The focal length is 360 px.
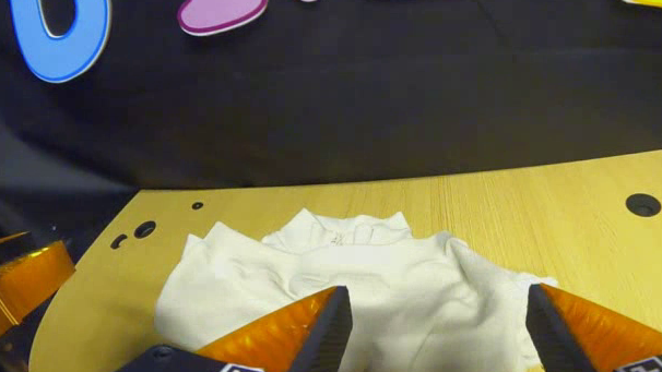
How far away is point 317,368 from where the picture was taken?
10.6cm

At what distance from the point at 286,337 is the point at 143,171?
632mm

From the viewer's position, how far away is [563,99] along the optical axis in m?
0.371

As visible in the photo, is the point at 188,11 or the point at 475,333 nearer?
the point at 475,333

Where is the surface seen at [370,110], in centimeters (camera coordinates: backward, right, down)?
(-44.2, 5.0, -11.0)

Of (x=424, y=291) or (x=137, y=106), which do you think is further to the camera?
(x=137, y=106)

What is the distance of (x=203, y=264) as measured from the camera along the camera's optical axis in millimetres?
432

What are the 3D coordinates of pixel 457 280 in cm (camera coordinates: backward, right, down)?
(-35.2, 13.0, 12.1)

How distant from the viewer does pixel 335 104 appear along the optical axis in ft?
1.448

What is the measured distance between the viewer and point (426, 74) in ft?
1.259

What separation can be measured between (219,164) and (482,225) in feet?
1.397

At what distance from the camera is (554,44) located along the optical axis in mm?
314

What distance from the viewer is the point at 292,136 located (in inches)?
19.65

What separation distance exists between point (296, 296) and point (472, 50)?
376 mm

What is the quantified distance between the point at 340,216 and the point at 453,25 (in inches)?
13.13

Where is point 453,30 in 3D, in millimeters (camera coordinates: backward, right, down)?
(-331, 128, -195)

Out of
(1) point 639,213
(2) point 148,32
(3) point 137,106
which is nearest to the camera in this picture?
(1) point 639,213

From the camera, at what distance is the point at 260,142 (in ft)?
1.700

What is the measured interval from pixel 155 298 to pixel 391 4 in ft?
1.755

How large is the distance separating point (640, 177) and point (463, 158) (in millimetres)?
285

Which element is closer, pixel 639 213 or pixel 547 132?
pixel 639 213

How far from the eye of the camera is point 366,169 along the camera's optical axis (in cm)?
53.8

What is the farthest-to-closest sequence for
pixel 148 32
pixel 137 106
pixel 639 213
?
pixel 137 106, pixel 148 32, pixel 639 213
